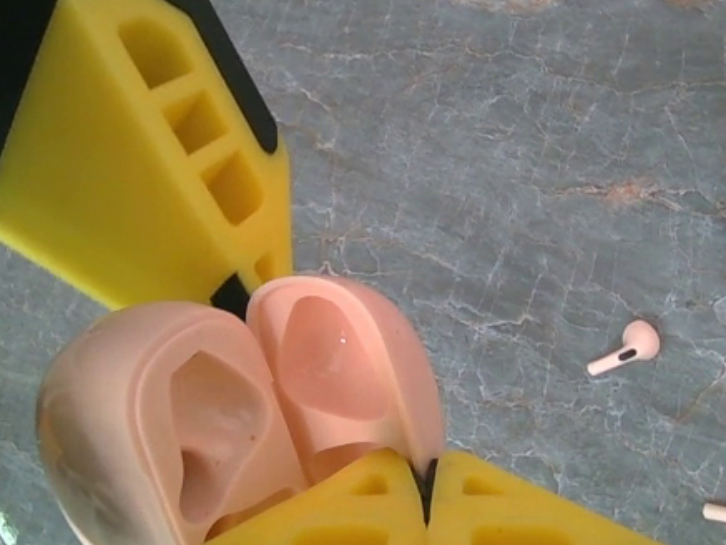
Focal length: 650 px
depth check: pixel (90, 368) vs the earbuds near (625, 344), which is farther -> earbuds near (625, 344)
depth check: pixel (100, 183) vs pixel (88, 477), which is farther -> pixel (100, 183)
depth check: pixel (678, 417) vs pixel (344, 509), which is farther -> pixel (678, 417)
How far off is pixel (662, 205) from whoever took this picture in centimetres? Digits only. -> 27.7
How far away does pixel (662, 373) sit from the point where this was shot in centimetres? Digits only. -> 26.5
